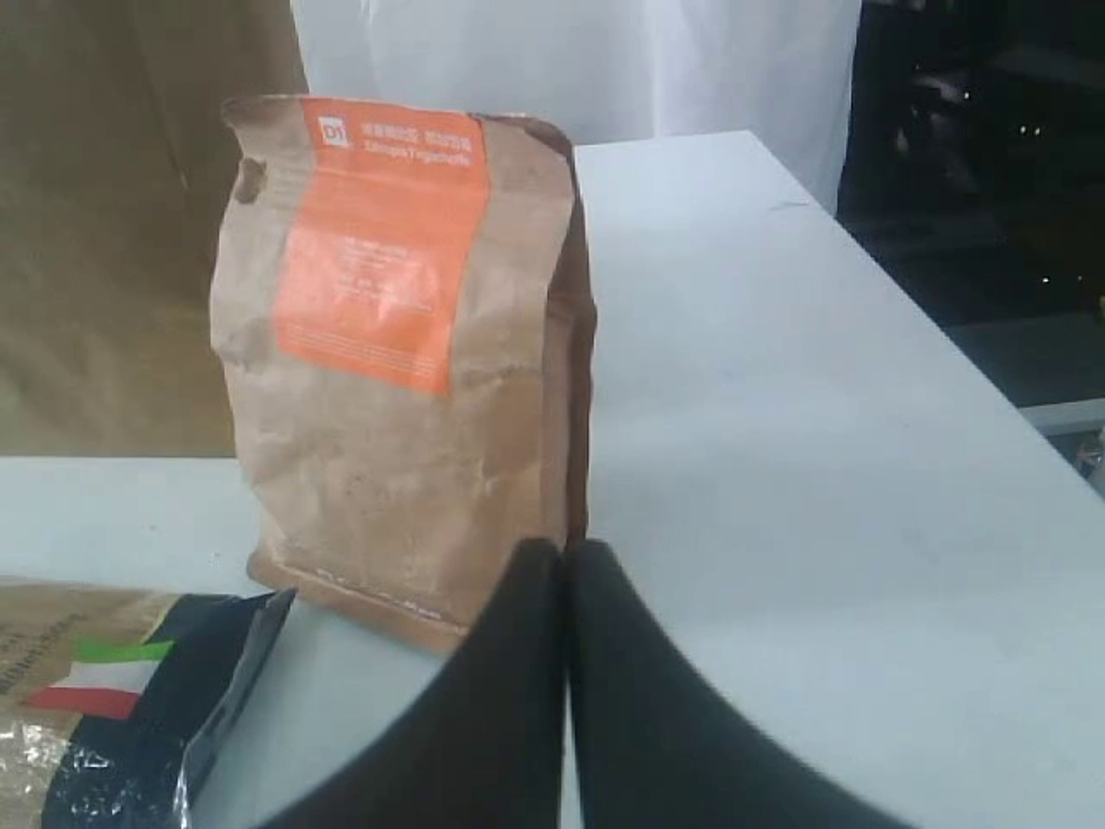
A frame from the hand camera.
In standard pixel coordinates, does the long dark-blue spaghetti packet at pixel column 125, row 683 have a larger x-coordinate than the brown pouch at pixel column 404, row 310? No
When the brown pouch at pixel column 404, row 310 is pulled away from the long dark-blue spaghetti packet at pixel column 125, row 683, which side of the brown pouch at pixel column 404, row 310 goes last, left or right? Left
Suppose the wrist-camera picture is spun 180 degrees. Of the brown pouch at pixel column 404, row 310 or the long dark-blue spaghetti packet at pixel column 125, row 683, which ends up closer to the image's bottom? The brown pouch
